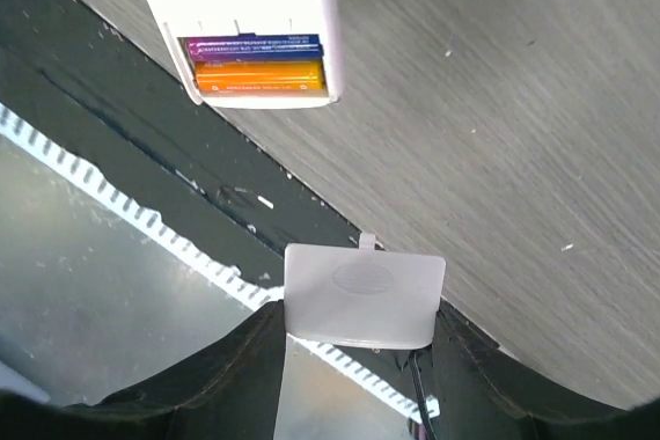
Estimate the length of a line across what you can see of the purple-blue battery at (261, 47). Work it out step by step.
True size ≈ 4.2 cm
Edge pixels: (188, 49), (321, 46)
Size in pixels = √((321 - 188)² + (49 - 46)²) = 133 px
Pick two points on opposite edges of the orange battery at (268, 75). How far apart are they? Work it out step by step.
True size ≈ 4.2 cm
Edge pixels: (196, 77), (322, 74)
Size in pixels = √((322 - 196)² + (77 - 74)²) = 126 px
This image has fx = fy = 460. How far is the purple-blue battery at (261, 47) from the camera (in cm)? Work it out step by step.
Depth = focal length · true size / size in pixels = 460 · 4.2 / 133 = 14.5 cm
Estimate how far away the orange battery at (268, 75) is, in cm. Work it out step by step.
Depth = focal length · true size / size in pixels = 460 · 4.2 / 126 = 15.3 cm
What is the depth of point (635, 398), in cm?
39.5
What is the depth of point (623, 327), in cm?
35.4
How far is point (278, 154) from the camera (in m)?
0.312
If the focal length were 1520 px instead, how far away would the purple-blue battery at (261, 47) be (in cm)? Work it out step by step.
Depth = focal length · true size / size in pixels = 1520 · 4.2 / 133 = 48.0 cm
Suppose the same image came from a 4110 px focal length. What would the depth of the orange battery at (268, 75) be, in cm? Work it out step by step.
Depth = focal length · true size / size in pixels = 4110 · 4.2 / 126 = 137.0 cm
